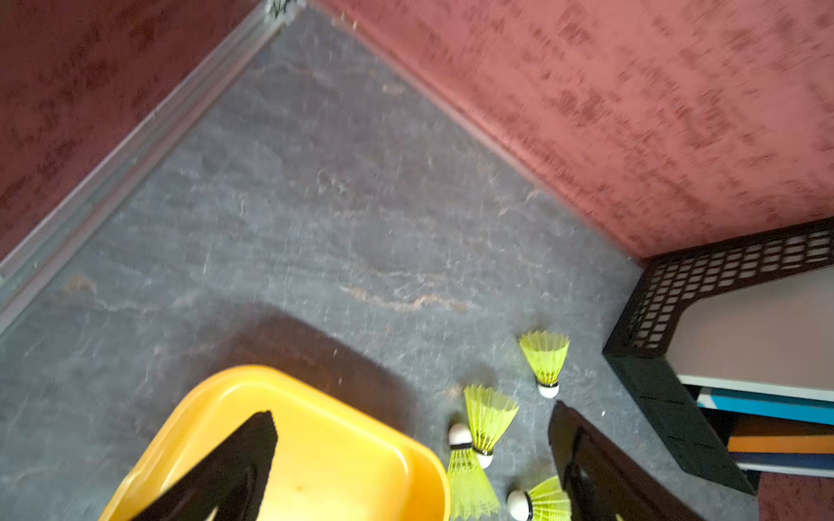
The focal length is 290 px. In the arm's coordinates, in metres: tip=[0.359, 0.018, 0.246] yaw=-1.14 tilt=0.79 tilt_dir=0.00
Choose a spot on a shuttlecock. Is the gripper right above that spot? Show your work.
Shuttlecock: pixel (543, 346)
Going straight down, the gripper lands at: (323, 359)
Gap right in the picture ≈ 0.279 m
Gap up in the picture ≈ 0.009 m
Picture right, in the arm's axes = (cos(yaw), sin(yaw)) = (cos(-1.14), sin(-1.14)) = (0.418, -0.909)
Picture up, in the arm's axes = (-sin(yaw), cos(yaw)) = (0.909, 0.418)
Move = gap right * picture right + gap up * picture up = 0.279 * (0.418, -0.909) + 0.009 * (0.909, 0.418) = (0.125, -0.250) m
Target = tip + move = (0.359, 0.018) + (0.125, -0.250) = (0.484, -0.232) m
Distance to move = sqrt(0.125^2 + (-0.250)^2) = 0.280 m
Lined up (within 0.02 m)? 0.280 >= 0.02, so no
